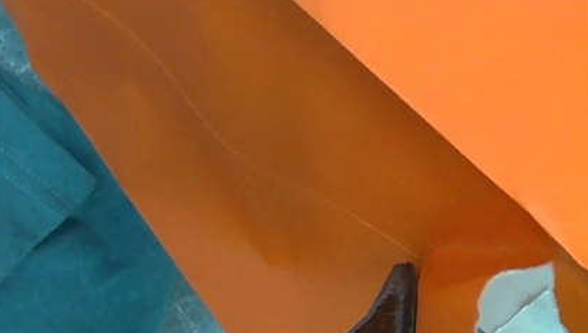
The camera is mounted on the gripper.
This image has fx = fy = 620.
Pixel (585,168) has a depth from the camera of 3.7 in.
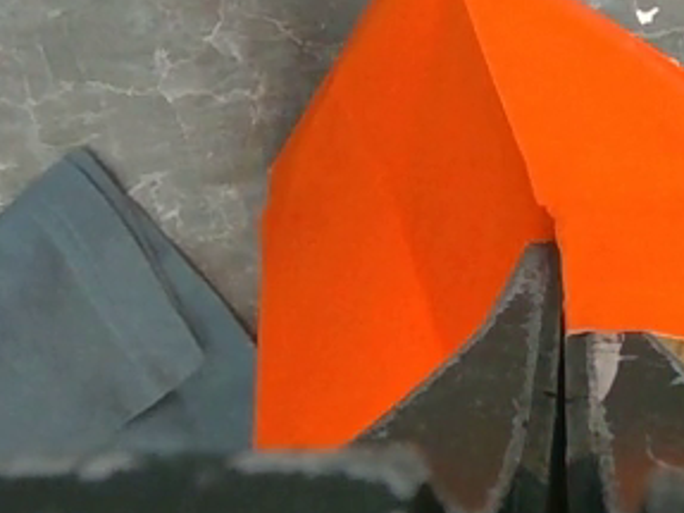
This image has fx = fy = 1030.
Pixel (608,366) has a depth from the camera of 3.8 in.
